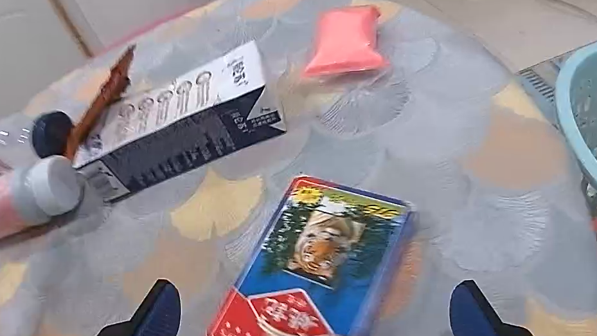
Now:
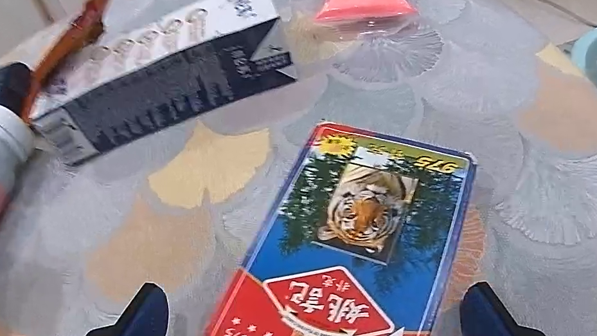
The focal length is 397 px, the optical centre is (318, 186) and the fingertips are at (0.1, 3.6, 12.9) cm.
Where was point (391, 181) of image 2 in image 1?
[344, 225]
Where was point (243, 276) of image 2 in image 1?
[235, 293]
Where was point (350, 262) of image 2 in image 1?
[307, 286]
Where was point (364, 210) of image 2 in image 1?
[321, 247]
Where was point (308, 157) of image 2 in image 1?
[286, 204]
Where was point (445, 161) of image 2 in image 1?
[387, 209]
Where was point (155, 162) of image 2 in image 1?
[175, 201]
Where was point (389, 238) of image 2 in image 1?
[337, 269]
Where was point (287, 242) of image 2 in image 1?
[266, 269]
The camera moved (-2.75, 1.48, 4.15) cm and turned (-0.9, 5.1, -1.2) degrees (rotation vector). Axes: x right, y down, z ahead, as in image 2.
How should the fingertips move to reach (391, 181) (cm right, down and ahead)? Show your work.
In image 1: (344, 225)
Lens distortion: small
Corrected for the turn = (344, 225) rotated by (0.9, -5.1, 1.2) degrees = (308, 219)
Parallax in x = 308 - 391 = -83 px
Pixels from centre = 308 - 318 = -10 px
Depth = (focal length · move right - pixels from centre · move ahead) / parallax = (397 · (-2.75) - (-10) · 4.15) / (-83) = (-1091.75 - (-41.5)) / (-83) = -1050.25 / (-83) = 12.7 cm
Right of the camera = (x - centre x) · depth / focal length = (391 - 318) · 12.7 / 397 = 2.3 cm
Down from the camera = (y - centre y) · depth / focal length = (181 - 186) · 12.7 / 397 = -0.2 cm
Offset = (right, down, depth) - fingertips = (2.3, -0.2, 12.7) - (0.1, 3.6, 12.9) = (2.2, -3.8, -0.2) cm
Would the fingertips close on that exact spot? no
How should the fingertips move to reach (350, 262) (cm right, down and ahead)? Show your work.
In image 1: (307, 286)
Lens distortion: small
Corrected for the turn = (307, 286) rotated by (0.9, -5.1, 1.2) degrees = (270, 279)
Parallax in x = 270 - 350 = -80 px
Pixels from centre = 270 - 318 = -48 px
Depth = (focal length · move right - pixels from centre · move ahead) / parallax = (397 · (-2.75) - (-48) · 4.15) / (-80) = (-1091.75 - (-199.2)) / (-80) = -892.55 / (-80) = 11.2 cm
Right of the camera = (x - centre x) · depth / focal length = (350 - 318) · 11.2 / 397 = 0.9 cm
Down from the camera = (y - centre y) · depth / focal length = (262 - 186) · 11.2 / 397 = 2.1 cm
Offset = (right, down, depth) - fingertips = (0.9, 2.1, 11.2) - (0.1, 3.6, 12.9) = (0.8, -1.5, -1.7) cm
Would the fingertips close on that exact spot? no
